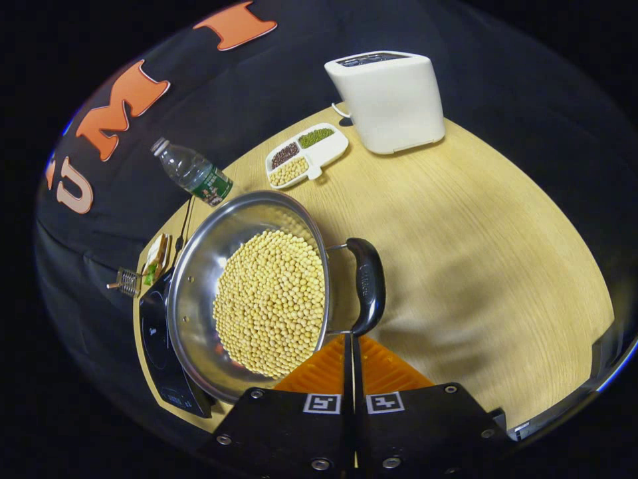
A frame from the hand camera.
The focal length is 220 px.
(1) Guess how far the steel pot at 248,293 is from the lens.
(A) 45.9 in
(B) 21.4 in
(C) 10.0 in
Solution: C
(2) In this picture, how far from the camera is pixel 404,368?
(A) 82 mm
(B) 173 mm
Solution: A
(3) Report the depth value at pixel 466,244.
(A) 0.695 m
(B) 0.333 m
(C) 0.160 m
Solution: C
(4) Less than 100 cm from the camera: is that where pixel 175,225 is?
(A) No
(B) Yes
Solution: B
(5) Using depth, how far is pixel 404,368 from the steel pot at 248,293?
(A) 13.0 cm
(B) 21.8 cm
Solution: B
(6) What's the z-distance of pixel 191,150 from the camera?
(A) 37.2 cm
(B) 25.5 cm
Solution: B
